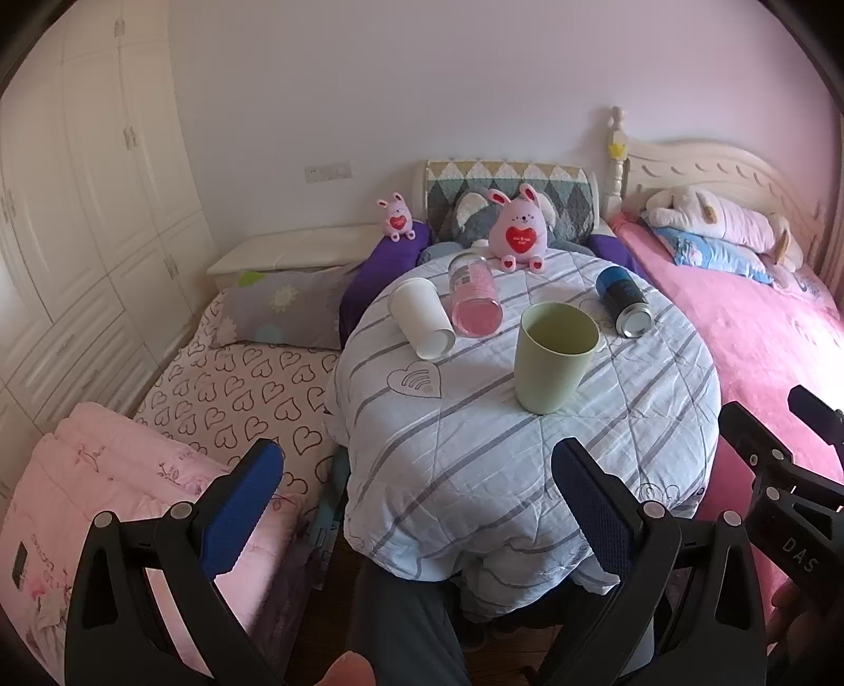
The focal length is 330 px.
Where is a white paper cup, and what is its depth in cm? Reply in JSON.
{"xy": [414, 303], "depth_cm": 40.3}
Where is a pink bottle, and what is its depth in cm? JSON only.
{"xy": [476, 311], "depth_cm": 41.0}
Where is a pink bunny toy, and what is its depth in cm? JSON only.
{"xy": [520, 232], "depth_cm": 54.3}
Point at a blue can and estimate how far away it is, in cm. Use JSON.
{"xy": [620, 294], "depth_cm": 39.9}
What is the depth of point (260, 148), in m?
1.311
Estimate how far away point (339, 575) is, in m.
0.775
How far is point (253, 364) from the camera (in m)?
1.092
